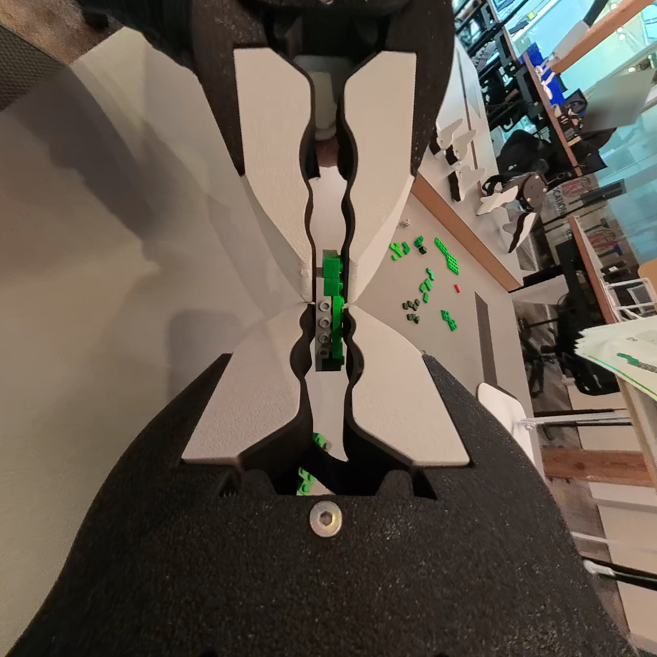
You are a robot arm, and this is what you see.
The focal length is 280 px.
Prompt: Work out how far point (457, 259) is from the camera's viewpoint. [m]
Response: 0.526

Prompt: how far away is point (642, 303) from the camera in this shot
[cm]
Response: 144.6

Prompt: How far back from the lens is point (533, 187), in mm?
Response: 573

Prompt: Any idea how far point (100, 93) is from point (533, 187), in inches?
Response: 28.0

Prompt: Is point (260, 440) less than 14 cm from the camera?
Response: Yes

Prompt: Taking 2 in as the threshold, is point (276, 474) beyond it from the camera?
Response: Yes

